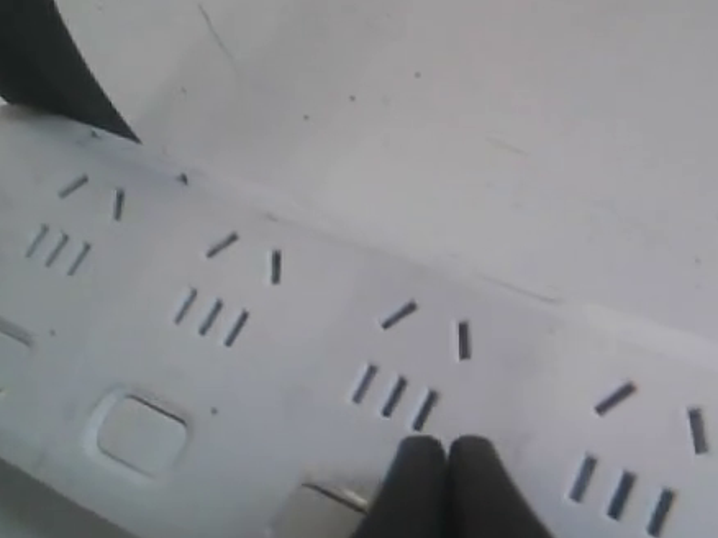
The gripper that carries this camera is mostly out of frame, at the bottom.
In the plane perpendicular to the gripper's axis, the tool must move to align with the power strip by 3.6 centimeters left and 1.7 centimeters up.
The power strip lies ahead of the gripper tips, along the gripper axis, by 2.1 centimeters.
